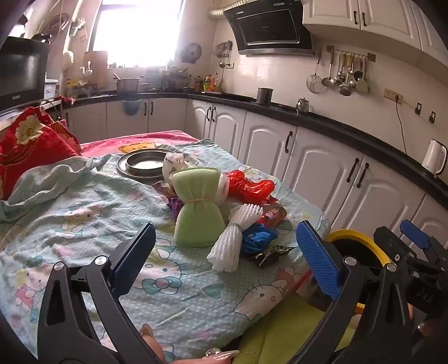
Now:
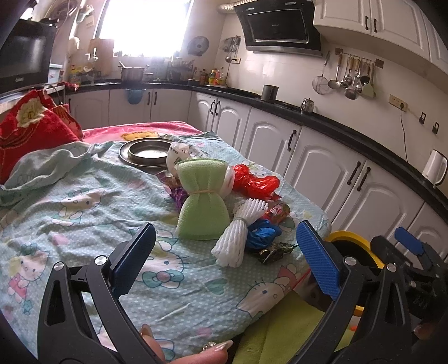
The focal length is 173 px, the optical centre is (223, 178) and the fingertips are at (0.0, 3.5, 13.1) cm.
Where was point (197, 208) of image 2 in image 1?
[192, 216]
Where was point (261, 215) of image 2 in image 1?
[256, 220]
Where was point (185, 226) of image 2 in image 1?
[181, 234]
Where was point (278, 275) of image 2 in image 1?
[276, 278]
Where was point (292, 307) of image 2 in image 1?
[293, 309]
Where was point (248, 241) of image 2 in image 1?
[243, 246]
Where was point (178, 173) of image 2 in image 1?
[173, 183]
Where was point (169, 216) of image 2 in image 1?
[167, 225]
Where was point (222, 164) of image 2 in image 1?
[215, 172]
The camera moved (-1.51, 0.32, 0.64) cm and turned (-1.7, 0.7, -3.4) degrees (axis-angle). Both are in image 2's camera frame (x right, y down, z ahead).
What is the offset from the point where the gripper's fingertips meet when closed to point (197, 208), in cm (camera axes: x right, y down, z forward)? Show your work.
Same point in image 1: (192, 216)
Lens distortion: small
With the camera's turn undone = (192, 216) rotated by (1.7, -0.7, 3.4) degrees = (188, 209)
Shift in x = 188 − 197 = -9 px, too small to triangulate
Depth ≈ 25.6 cm
Right of the camera ≈ -3.9 cm
Down from the camera ≈ 4.6 cm
From the fingertips = (right, down, depth) − fingertips = (-3.9, 4.6, 25.6) − (0.0, 3.5, 13.1) = (-3.9, 1.1, 12.5) cm
Is that point where the fingertips would close? no
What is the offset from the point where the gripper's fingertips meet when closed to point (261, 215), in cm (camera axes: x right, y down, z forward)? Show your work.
Same point in image 1: (256, 220)
Lens distortion: small
With the camera's turn undone = (256, 220) rotated by (1.7, -0.7, 3.4) degrees = (251, 216)
Shift in x = 251 − 261 = -10 px
Pixels from centre = 251 − 223 = 28 px
Depth = (focal length × move right − pixels from centre × move ahead) / shift = (173 × (-1.51) − 28 × 0.64) / (-10) = (-261.23 − 17.92) / (-10) = -279.15 / (-10) = 27.9 cm
Right of the camera ≈ 6.2 cm
Down from the camera ≈ 6.2 cm
From the fingertips = (right, down, depth) − fingertips = (6.2, 6.2, 27.9) − (0.0, 3.5, 13.1) = (6.2, 2.7, 14.8) cm
Is that point where the fingertips would close? no
